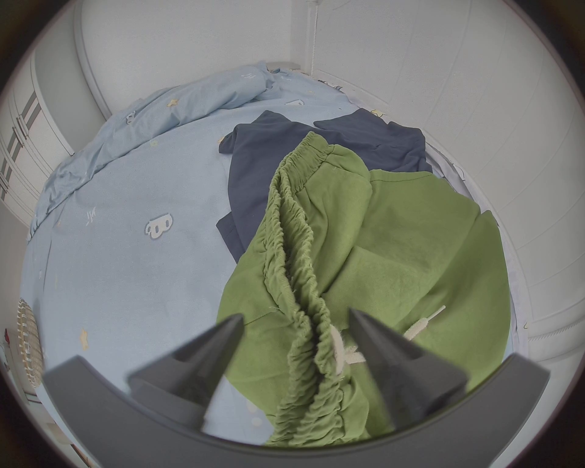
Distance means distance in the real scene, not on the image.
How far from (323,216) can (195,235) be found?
0.152 metres

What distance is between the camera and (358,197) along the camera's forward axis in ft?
0.464

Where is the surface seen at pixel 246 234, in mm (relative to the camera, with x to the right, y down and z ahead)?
(-48, 1, 168)

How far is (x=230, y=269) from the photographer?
16.0 cm

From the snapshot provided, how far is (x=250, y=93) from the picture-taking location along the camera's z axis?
1.059 feet

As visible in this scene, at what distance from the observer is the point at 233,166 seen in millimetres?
212

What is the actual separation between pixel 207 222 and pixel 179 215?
0.162 feet

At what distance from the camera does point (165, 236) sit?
0.571 feet

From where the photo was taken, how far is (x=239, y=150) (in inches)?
8.36

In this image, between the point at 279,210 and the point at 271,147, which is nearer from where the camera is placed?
the point at 279,210

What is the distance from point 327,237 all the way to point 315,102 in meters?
0.416

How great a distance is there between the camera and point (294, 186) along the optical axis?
0.452 ft

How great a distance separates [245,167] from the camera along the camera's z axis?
8.22 inches

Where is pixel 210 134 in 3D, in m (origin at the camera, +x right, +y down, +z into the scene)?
(-0.170, -0.210, 0.276)

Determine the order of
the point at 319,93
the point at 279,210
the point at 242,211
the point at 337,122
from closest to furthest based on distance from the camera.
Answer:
the point at 279,210 → the point at 242,211 → the point at 337,122 → the point at 319,93

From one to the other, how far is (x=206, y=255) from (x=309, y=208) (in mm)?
125

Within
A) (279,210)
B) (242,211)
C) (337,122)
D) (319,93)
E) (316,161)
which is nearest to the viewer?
(279,210)

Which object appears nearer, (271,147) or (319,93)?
(271,147)

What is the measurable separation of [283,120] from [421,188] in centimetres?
28.2

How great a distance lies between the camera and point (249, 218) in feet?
0.575

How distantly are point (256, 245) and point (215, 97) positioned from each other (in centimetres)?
44.0

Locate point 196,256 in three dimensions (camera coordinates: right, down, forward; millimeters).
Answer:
(-108, 26, 165)

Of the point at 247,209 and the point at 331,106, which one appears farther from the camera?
the point at 331,106
